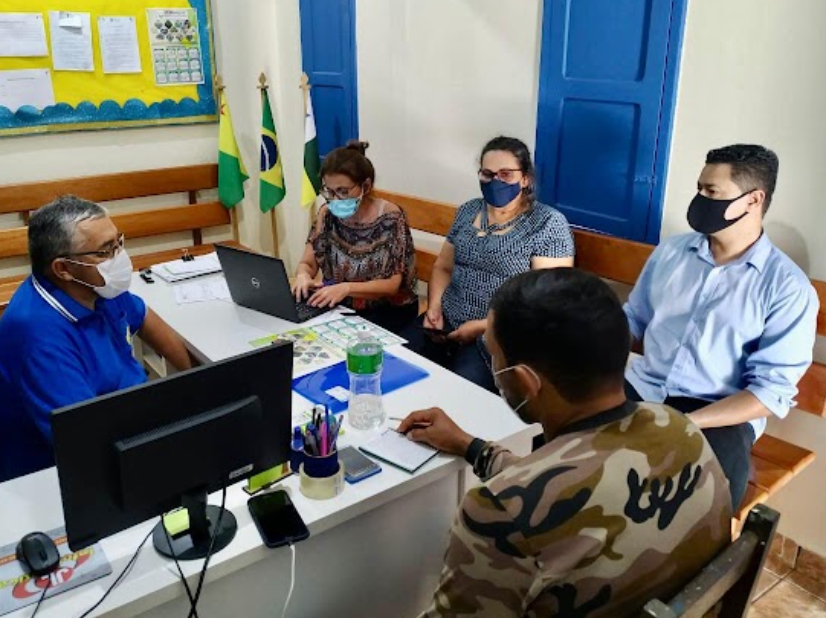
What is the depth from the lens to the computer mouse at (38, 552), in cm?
116.7
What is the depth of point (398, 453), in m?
1.463
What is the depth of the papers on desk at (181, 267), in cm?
278.3
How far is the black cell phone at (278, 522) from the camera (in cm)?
125.8
